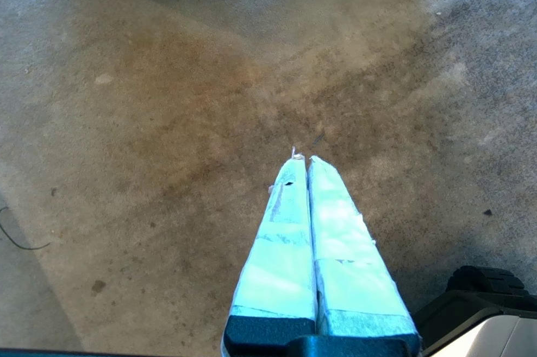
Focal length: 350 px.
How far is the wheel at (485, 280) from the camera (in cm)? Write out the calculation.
Physical size: about 10.3 cm
Endpoints: (450, 278), (521, 282)
Apparent size = sqrt((521 - 450)^2 + (282 - 278)^2) = 71 px
Distance from the camera = focal length * physical size / apparent size = 350 * 10.3 / 71 = 50.8 cm
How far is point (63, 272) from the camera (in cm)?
58.2
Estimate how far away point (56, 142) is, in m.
0.580
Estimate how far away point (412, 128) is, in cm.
58.8
